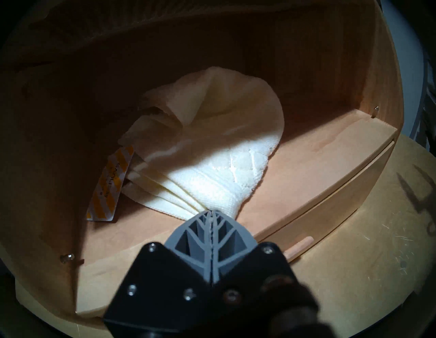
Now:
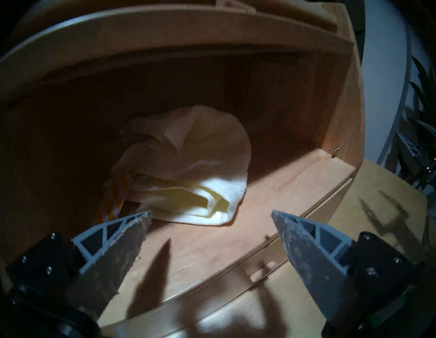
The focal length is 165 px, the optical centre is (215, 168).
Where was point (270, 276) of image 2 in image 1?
[304, 256]
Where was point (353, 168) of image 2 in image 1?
[395, 128]
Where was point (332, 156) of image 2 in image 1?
[371, 116]
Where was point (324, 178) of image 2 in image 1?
[366, 138]
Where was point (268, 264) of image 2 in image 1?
[303, 240]
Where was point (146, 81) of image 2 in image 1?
[160, 52]
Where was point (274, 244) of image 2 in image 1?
[312, 213]
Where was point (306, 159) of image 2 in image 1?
[343, 119]
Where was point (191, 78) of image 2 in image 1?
[208, 47]
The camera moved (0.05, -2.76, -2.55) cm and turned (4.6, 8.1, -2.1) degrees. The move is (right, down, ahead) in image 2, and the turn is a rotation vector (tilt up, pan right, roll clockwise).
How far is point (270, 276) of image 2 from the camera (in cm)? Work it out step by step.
Same point in image 1: (304, 256)
Lens distortion: too large to triangulate
Depth by eye ≈ 26.4 cm
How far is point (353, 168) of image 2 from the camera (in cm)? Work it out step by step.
Same point in image 1: (395, 128)
Lens distortion: too large to triangulate
Depth by eye ≈ 22.6 cm
